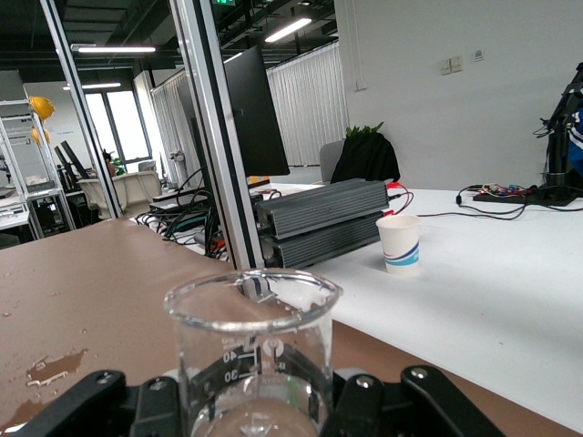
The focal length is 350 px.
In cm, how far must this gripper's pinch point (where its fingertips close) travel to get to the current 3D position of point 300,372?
6.4

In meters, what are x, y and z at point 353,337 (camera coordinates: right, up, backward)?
(0.070, -0.137, -0.410)

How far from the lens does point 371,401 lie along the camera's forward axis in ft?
0.33

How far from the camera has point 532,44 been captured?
2.71 m

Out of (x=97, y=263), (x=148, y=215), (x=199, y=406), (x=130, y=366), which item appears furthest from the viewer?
(x=148, y=215)

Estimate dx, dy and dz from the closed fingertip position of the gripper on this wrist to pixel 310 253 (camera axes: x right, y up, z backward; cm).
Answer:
(4.2, -0.3, -49.9)

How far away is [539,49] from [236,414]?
11.470 ft

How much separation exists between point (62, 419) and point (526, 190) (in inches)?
38.58

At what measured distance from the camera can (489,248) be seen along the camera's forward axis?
1.981ft

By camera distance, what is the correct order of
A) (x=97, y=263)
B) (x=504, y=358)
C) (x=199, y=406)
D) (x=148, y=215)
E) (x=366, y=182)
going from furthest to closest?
(x=148, y=215) → (x=97, y=263) → (x=366, y=182) → (x=504, y=358) → (x=199, y=406)

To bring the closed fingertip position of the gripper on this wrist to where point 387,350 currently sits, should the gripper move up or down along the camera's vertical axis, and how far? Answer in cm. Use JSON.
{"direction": "down", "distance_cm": 8.1}

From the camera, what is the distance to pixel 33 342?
0.54 m

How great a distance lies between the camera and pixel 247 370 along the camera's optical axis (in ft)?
0.33

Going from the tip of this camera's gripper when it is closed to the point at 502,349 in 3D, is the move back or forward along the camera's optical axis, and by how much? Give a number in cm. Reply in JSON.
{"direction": "forward", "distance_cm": 20.0}

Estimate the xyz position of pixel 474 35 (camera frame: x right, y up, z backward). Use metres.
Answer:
(1.555, 1.595, -3.006)

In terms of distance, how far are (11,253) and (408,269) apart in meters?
1.29

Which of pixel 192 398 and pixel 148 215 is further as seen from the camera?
pixel 148 215

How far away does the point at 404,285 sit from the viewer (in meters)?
0.54

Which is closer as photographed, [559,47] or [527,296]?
[527,296]

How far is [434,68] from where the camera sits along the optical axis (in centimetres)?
334.4

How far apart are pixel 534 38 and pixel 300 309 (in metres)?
3.47

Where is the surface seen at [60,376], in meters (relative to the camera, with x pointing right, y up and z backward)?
(-0.291, -0.196, -0.436)

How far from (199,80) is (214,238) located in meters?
0.49

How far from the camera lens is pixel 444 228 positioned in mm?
736

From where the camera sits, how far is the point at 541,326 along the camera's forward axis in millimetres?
388

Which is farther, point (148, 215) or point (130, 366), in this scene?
point (148, 215)

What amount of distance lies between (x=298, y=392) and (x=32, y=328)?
669 mm
